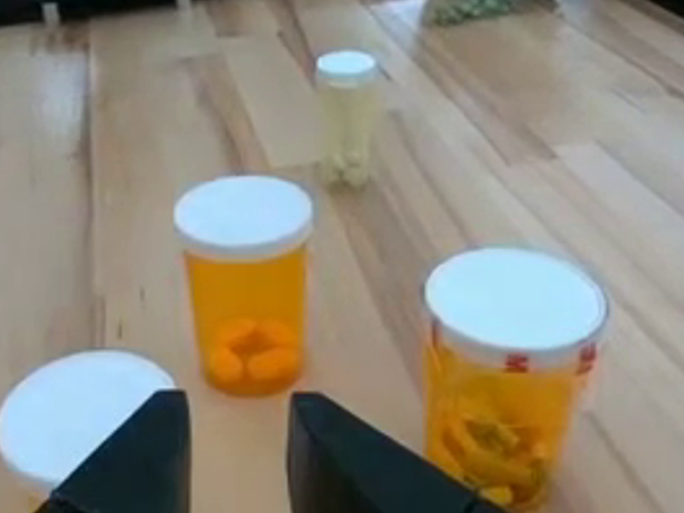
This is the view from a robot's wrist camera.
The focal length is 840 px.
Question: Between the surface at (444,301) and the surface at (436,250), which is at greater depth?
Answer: surface at (436,250)

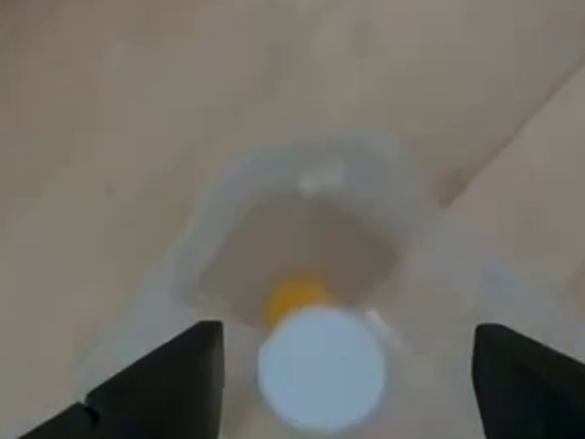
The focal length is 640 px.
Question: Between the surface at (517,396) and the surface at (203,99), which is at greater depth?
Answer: surface at (203,99)

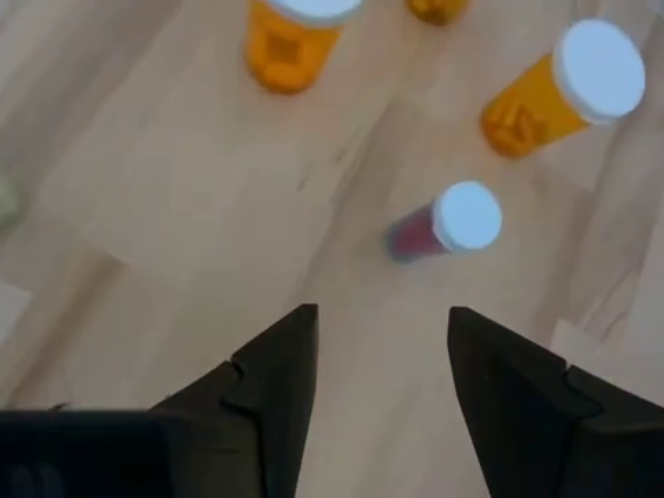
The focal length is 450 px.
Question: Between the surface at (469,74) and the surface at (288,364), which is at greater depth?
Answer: surface at (469,74)

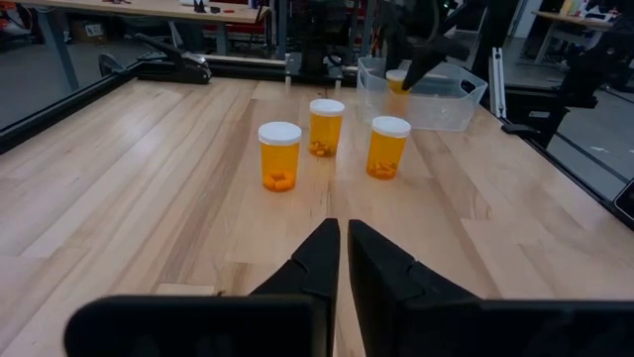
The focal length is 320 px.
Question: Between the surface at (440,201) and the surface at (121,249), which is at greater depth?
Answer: surface at (440,201)

